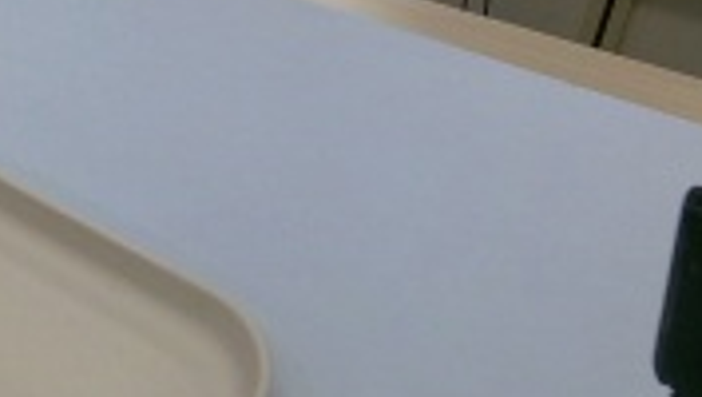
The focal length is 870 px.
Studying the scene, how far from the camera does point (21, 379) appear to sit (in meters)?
0.211

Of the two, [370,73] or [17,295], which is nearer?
[17,295]

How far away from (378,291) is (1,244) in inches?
4.56

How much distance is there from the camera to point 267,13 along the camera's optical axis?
43.2 centimetres

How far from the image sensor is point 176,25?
0.407 metres

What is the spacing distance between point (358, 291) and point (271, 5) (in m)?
0.220

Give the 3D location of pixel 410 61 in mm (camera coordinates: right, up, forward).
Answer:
(25, 63, 408)

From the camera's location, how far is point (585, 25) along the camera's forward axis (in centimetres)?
150.9

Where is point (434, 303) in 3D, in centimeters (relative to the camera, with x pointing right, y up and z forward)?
(2.3, -3.1, 27.0)

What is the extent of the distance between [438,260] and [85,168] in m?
0.125

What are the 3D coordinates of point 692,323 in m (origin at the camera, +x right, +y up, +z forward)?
(0.031, -0.012, 0.091)

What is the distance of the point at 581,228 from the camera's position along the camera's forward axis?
0.316 metres

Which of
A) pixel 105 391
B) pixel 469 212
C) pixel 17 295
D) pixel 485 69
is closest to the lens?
pixel 105 391

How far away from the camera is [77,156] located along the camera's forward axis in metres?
0.303

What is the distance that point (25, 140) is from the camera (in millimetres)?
306

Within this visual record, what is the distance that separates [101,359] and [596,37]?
4.604 ft

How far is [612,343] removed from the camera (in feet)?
0.884

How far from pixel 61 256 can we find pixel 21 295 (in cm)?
2.0

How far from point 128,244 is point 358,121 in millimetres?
136

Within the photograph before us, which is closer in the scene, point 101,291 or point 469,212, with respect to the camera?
point 101,291

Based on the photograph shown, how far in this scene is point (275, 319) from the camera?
25.2 cm

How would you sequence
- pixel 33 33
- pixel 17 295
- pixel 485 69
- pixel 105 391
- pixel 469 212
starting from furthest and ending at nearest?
pixel 485 69
pixel 33 33
pixel 469 212
pixel 17 295
pixel 105 391
